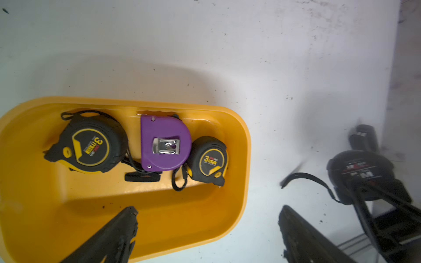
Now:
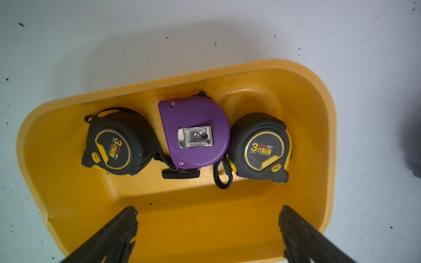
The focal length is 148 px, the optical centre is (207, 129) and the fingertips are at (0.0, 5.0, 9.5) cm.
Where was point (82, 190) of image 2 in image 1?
[35, 186]
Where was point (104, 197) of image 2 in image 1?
[54, 197]
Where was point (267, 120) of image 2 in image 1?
[216, 141]
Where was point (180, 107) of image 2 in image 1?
[158, 122]
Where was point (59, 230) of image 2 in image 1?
[4, 225]
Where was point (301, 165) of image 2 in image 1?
[232, 175]
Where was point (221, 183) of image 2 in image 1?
[177, 187]
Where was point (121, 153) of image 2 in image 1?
[98, 151]
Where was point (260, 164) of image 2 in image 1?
[208, 171]
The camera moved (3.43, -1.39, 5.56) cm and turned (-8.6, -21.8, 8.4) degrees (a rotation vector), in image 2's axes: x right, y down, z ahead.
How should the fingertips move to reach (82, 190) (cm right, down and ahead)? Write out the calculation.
Same point in image 1: (35, 186)
Lens distortion: small
Without the rotation = (35, 186) rotated by (8.6, 21.8, -8.4) degrees = (139, 164)
Disparity in x = 139 - 82 = 57 px
Pixels from centre = 139 - 207 = -68 px
Depth = (focal length × move right - pixels from centre × move ahead) / disparity = (148 × 3.43 - (-68) × 5.56) / 57 = (507.64 - (-378.08)) / 57 = 885.72 / 57 = 15.5 cm
Right of the camera ≈ -13.1 cm
Down from the camera ≈ 6.0 cm
Offset = (right, down, depth) - fingertips = (-13.1, 6.0, 15.5) - (0.0, 5.0, 9.5) = (-13.1, 1.0, 6.0) cm
Between the fingers? no
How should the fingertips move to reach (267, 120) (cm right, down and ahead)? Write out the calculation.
Same point in image 1: (216, 141)
Lens distortion: small, but non-square pixels can throw off triangulation
Estimated depth ≈ 13.5 cm
Right of the camera = (x - centre x) × depth / focal length = (267 - 207) × 13.5 / 148 = 5.5 cm
Down from the camera = (y - centre y) × depth / focal length = (120 - 129) × 13.5 / 148 = -0.8 cm
Offset = (right, down, depth) - fingertips = (5.5, -0.8, 13.5) - (0.0, 5.0, 9.5) = (5.5, -5.8, 4.0) cm
Between the fingers? no
